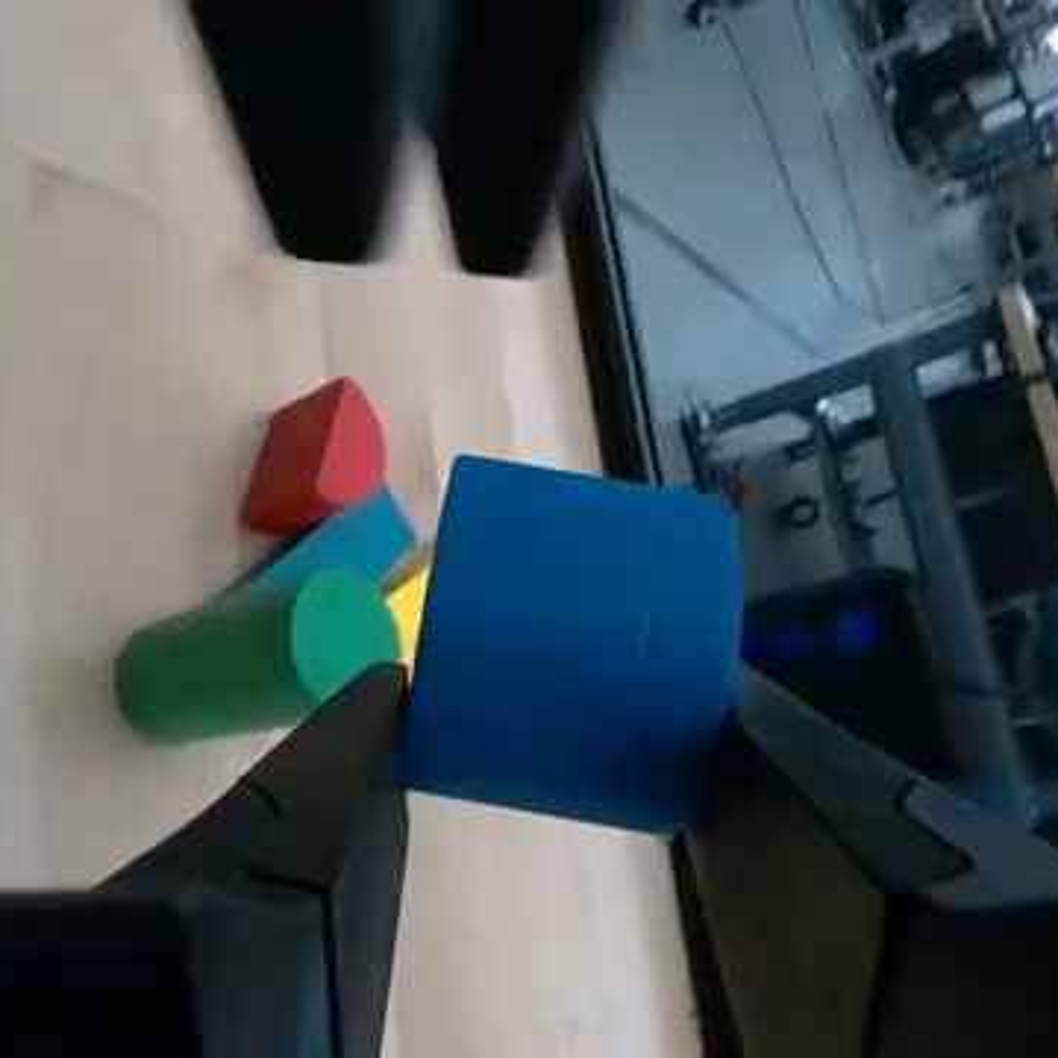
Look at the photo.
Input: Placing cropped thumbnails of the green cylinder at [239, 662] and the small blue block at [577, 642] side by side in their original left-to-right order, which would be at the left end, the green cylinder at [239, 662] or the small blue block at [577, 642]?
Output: The green cylinder.
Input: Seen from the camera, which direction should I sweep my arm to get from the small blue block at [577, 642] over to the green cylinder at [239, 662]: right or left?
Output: Left.
